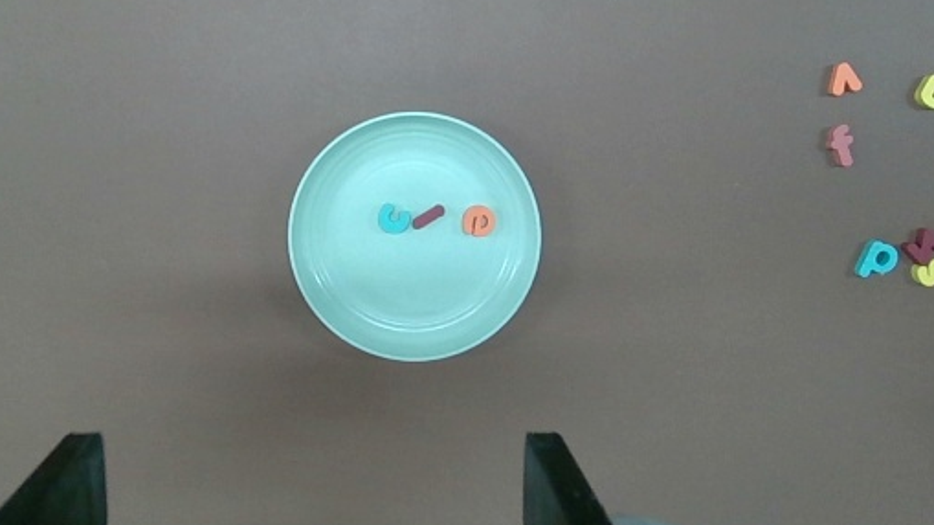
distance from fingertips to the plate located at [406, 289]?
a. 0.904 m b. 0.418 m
b.
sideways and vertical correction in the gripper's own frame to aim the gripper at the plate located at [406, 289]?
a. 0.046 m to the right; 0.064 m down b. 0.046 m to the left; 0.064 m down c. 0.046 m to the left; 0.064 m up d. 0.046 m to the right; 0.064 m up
a.
